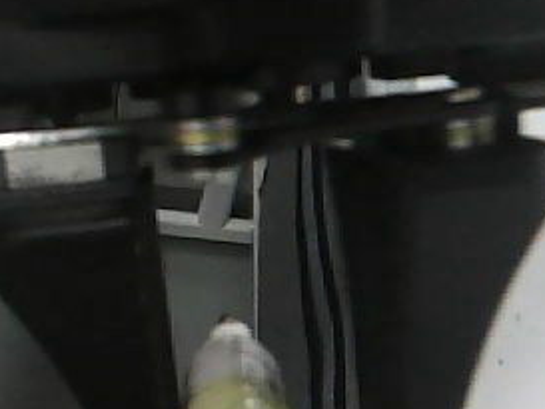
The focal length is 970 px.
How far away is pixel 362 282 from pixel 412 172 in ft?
0.081

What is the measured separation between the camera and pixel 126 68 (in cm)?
12.4

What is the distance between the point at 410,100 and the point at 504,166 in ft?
0.050

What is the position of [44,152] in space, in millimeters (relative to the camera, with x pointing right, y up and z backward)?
(-29, 6, -124)

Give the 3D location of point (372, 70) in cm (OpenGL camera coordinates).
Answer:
(1.4, 1.9, -13.9)

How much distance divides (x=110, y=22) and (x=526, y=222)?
0.201 feet

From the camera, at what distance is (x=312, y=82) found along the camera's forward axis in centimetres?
13.5

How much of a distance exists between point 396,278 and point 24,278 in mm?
53

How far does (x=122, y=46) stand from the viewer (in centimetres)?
12.2

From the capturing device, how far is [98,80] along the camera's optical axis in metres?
0.124

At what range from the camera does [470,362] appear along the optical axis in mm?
145

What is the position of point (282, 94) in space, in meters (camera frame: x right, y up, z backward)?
(0.001, 0.015, -0.133)

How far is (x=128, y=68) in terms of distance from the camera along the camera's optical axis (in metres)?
0.124

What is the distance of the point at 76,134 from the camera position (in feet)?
0.412

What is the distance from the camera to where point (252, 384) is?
0.434ft

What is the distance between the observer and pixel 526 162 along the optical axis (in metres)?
0.132
